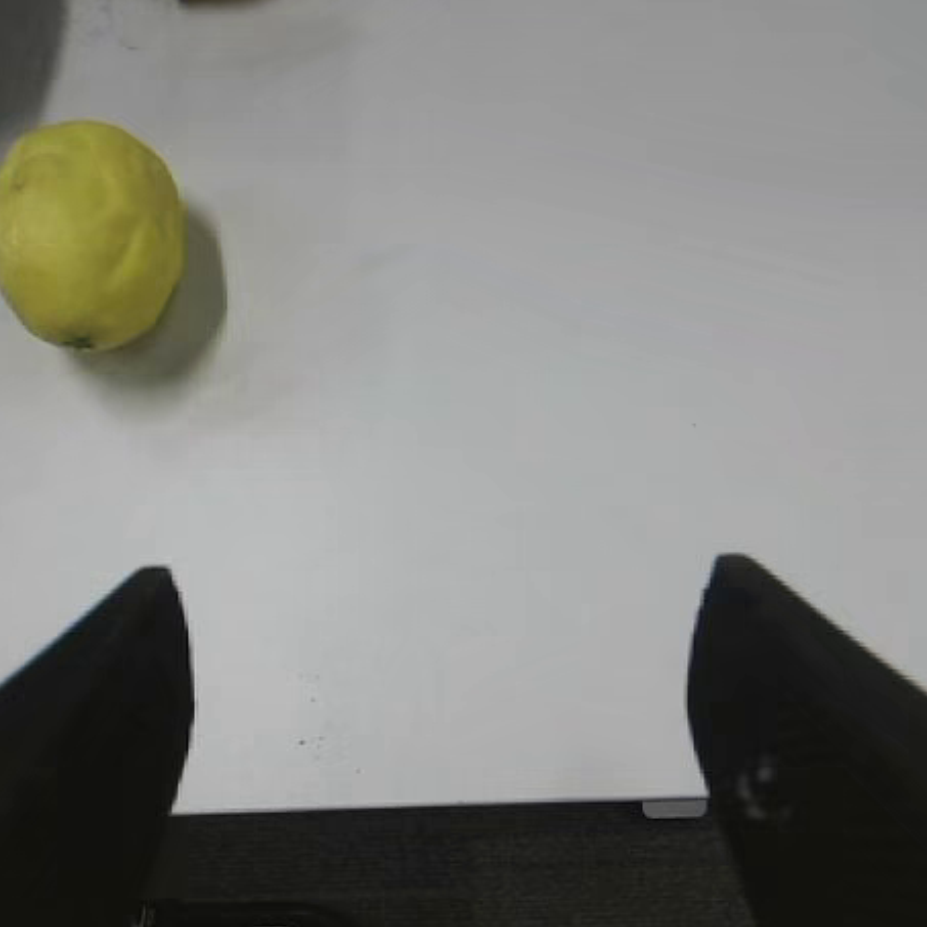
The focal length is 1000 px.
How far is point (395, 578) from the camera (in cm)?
33.1
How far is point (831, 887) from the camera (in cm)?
8.9
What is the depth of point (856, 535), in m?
0.32
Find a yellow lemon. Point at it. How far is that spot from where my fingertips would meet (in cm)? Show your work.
Where the fingertips would meet: at (445, 646), depth ≈ 12.1 cm
Yellow lemon: at (86, 230), depth ≈ 32.6 cm
Ahead = object depth - fingertip depth = 32.6 - 12.1 = 20.5 cm
Right of the fingertips ≈ -11.7 cm
Down from the fingertips ≈ -9.2 cm
Distance = sqrt(ahead^2 + right^2 + down^2) = sqrt(20.5^2 + (-11.7)^2 + (-9.2)^2) = 25.3 cm
